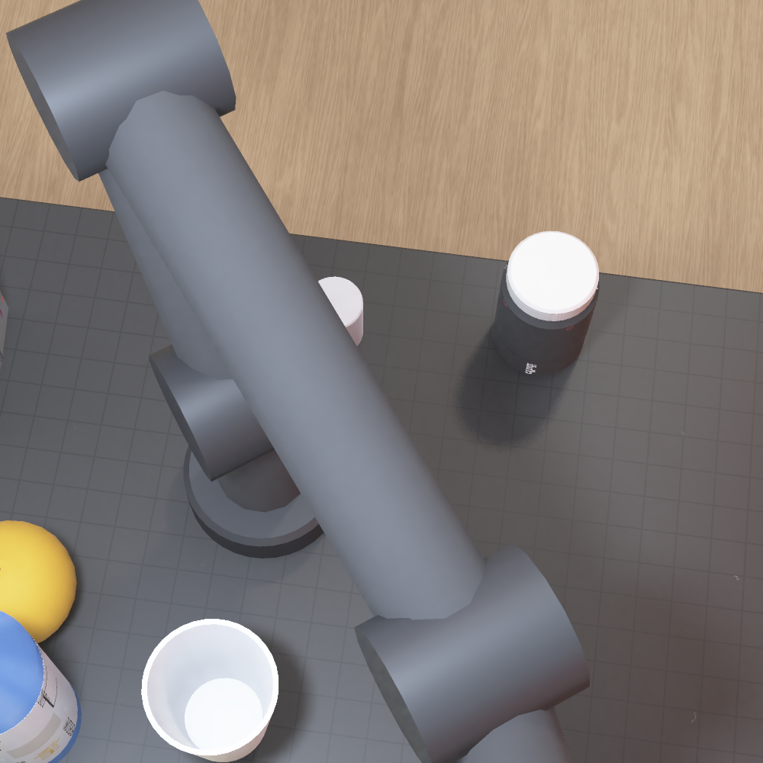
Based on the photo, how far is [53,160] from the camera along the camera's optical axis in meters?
1.949

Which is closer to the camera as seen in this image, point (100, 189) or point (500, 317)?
point (500, 317)

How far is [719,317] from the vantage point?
111.8 cm

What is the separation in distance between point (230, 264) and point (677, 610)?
43.0 centimetres

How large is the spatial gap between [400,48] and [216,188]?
1.290m

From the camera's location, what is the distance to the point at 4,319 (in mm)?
1104

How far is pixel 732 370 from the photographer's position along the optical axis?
3.621 ft

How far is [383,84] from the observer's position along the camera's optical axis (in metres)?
1.990

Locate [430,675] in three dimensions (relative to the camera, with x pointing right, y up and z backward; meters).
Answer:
(0.022, -0.130, -0.735)

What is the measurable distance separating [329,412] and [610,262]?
3.922 feet

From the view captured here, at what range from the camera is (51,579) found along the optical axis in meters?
0.985

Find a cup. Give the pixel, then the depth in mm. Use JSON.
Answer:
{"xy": [210, 689], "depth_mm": 1018}

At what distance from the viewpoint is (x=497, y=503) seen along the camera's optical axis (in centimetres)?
106.8

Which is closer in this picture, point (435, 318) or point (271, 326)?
point (271, 326)

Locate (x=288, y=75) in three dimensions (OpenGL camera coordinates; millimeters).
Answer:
(-111, 366, -1994)

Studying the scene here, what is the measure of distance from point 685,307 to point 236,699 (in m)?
0.395

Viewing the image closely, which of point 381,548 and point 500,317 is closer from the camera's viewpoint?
point 381,548

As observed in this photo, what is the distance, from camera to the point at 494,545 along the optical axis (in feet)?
3.471
